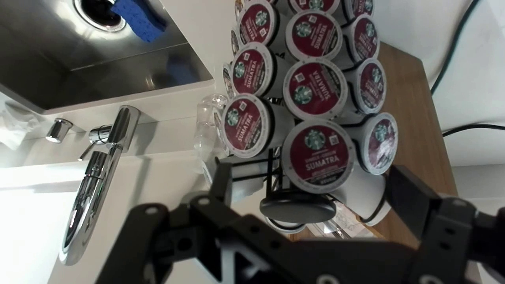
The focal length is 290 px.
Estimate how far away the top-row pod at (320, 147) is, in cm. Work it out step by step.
Real size ≈ 4.9 cm
Endpoints: (307, 191), (329, 121)
Size in the image = √((329 - 307)² + (191 - 121)²) = 73 px
Depth = focal length × real size / size in the image = 290 × 4.9 / 73 = 19.5 cm
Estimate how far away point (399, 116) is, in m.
0.441
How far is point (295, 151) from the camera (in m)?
0.189
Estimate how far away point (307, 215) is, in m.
0.243
